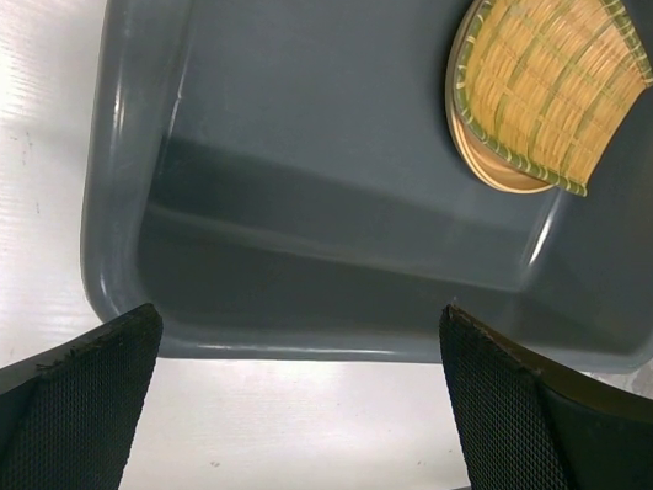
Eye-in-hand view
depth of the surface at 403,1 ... 38.0 cm
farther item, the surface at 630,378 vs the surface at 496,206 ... the surface at 630,378
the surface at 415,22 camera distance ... 39.1 cm
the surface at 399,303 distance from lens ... 37.0 cm
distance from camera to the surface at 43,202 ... 30.1 cm
